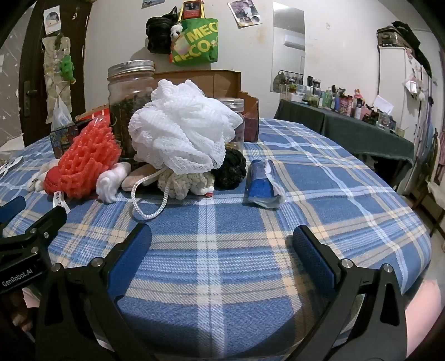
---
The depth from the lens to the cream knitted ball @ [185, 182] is 131 millimetres.
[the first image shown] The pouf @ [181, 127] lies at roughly 119 millimetres from the camera.
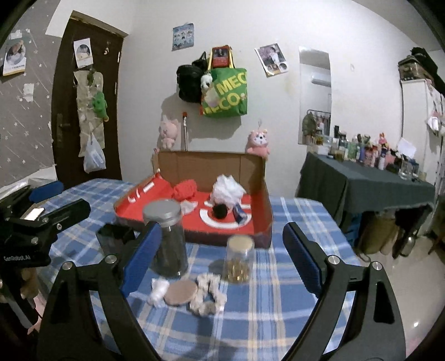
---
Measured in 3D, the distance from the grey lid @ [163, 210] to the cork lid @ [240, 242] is 119 millimetres.
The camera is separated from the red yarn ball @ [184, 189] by 506 millimetres.
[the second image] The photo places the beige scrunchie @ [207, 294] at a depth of 215 millimetres.
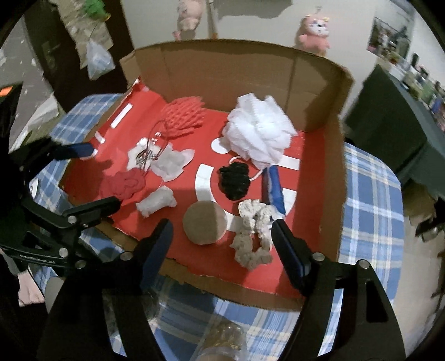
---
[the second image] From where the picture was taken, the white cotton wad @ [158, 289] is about 200 millimetres away.
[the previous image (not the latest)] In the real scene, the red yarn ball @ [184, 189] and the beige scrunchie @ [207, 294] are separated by 335 millimetres, point to point.
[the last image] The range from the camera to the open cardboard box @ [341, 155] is 154 millimetres.
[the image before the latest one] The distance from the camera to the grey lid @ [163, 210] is 221 millimetres.
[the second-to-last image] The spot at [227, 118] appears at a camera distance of 1354 millimetres.
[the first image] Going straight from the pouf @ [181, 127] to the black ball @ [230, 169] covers 60 millimetres.
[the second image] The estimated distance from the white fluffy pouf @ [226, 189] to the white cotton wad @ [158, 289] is 330 millimetres.
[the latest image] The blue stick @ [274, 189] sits 196 millimetres from the camera.
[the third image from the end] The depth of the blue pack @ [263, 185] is 144 millimetres.
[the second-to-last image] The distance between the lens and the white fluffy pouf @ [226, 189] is 483 millimetres.
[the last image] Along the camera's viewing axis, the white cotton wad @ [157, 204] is 194 millimetres out.
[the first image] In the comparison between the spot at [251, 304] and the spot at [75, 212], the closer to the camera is the spot at [251, 304].
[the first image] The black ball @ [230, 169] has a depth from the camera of 156 millimetres.
